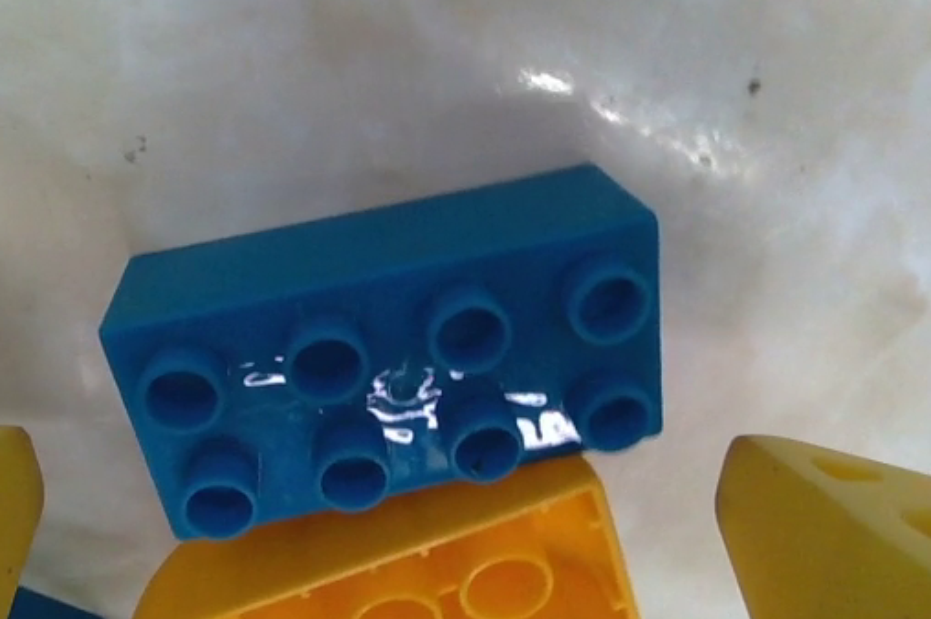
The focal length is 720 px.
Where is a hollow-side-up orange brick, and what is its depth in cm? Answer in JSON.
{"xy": [405, 594], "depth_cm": 9.5}
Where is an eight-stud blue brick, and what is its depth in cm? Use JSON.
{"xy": [385, 345], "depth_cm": 8.3}
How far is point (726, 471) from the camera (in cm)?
9.3
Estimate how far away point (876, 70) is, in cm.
9.8
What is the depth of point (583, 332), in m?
0.08
